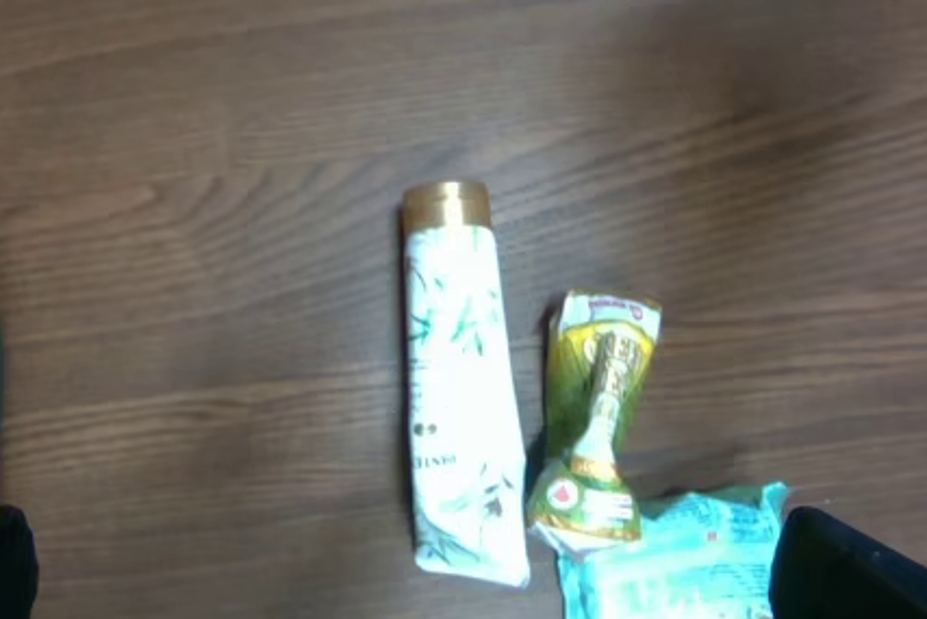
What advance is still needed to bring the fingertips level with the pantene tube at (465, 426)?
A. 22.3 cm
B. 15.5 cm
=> A
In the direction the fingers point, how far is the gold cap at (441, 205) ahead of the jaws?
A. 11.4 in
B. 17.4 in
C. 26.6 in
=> A
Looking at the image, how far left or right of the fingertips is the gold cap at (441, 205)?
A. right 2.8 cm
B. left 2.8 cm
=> A
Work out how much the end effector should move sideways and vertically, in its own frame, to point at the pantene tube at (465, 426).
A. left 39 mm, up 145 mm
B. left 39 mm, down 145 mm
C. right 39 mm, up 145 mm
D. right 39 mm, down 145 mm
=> D
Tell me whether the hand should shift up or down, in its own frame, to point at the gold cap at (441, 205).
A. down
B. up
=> A
